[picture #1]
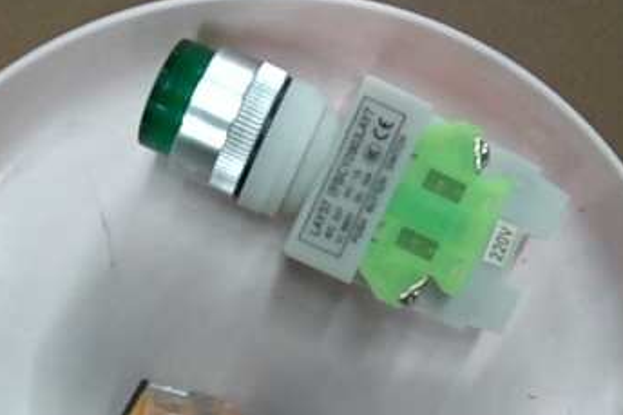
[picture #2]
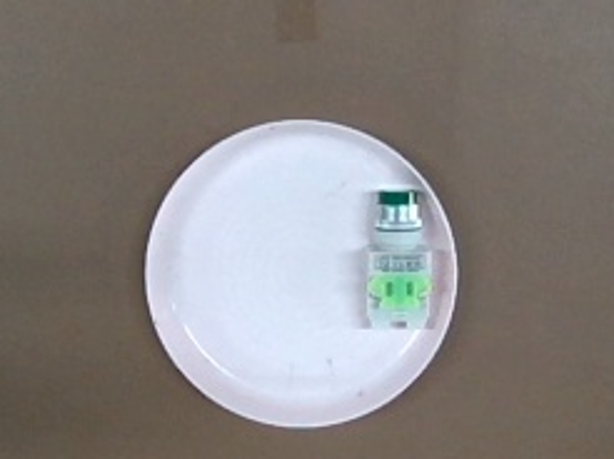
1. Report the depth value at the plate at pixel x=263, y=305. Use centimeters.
59.1 cm
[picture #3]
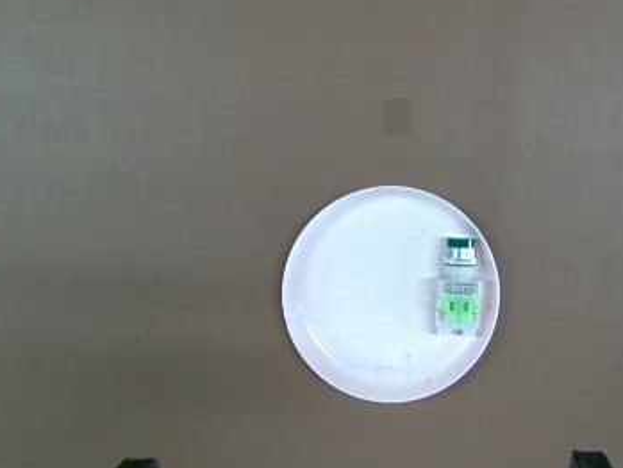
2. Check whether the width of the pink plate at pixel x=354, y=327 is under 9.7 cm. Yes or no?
no
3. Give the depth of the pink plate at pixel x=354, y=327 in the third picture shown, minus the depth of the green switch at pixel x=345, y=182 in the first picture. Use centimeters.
47.3 cm
